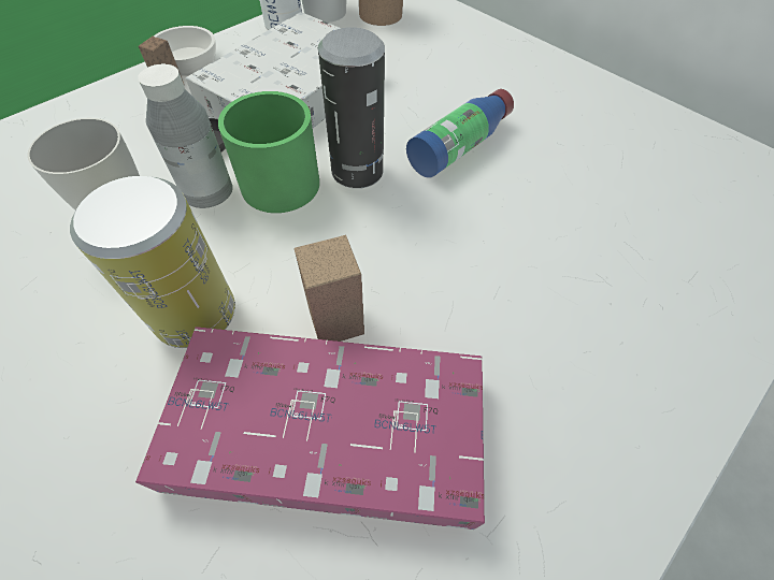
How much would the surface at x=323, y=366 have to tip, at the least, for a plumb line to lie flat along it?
90 degrees
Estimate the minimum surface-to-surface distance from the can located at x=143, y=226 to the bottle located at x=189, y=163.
86 mm
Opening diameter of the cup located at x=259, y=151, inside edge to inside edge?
69 mm
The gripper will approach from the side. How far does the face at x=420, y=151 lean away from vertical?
0 degrees
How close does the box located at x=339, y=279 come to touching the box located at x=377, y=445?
10 mm
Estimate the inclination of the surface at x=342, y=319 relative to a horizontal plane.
90 degrees
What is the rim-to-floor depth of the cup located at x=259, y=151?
74 mm
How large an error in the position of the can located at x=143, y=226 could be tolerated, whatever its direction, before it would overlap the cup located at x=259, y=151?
88 mm
